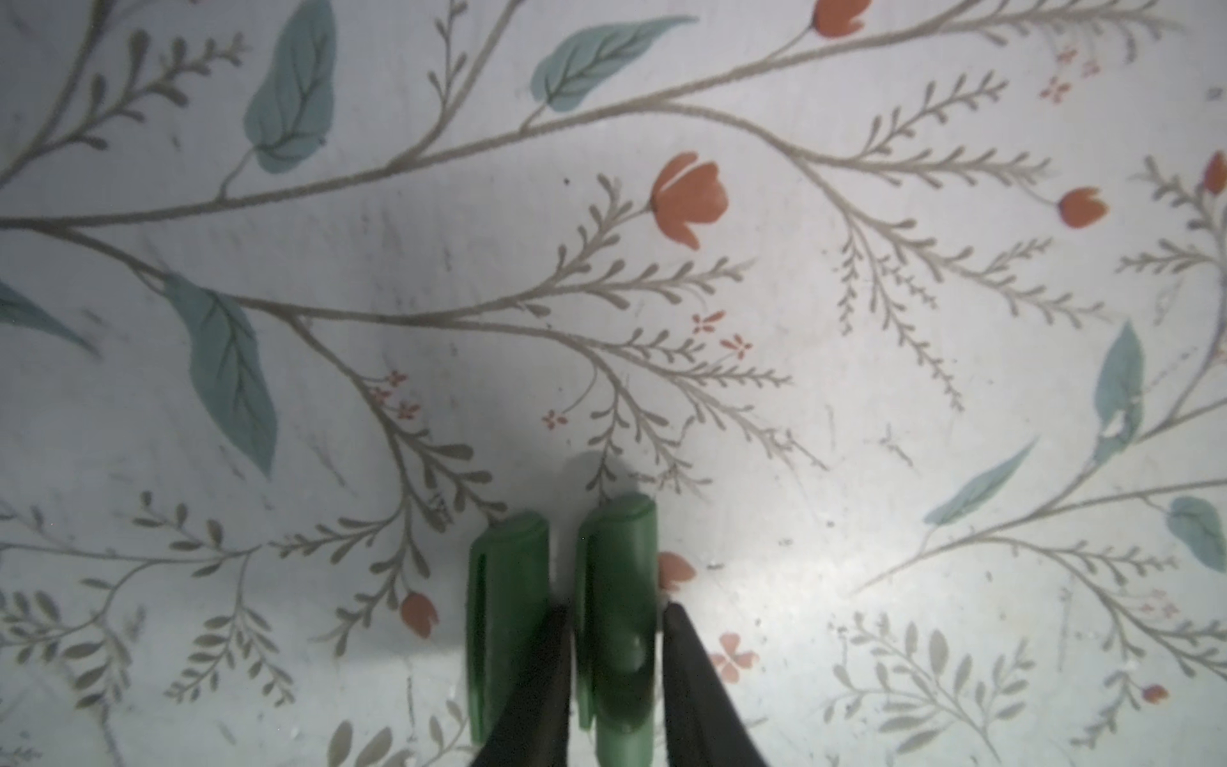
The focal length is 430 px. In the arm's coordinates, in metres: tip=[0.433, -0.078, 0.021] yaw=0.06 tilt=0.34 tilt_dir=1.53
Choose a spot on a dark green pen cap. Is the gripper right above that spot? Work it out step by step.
Dark green pen cap: at (617, 572)
Going straight down, the gripper lands at: (613, 626)
Offset right in the picture ~ 0.000 m
Offset up in the picture ~ 0.016 m
Picture right, in the arm's axes = (cos(yaw), sin(yaw)) = (cos(0.06), sin(0.06)) = (0.998, 0.060)
Picture up, in the arm's axes = (-sin(yaw), cos(yaw)) = (-0.060, 0.998)
Move = offset right * picture right + offset up * picture up = 0.000 * (0.998, 0.060) + 0.016 * (-0.060, 0.998) = (-0.001, 0.016) m
Goal = tip + move = (0.433, -0.078) + (-0.001, 0.016) = (0.432, -0.062) m
Distance to move = sqrt((-0.001)**2 + 0.016**2) = 0.016 m
Lined up (within 0.02 m)? 0.016 < 0.02, so yes
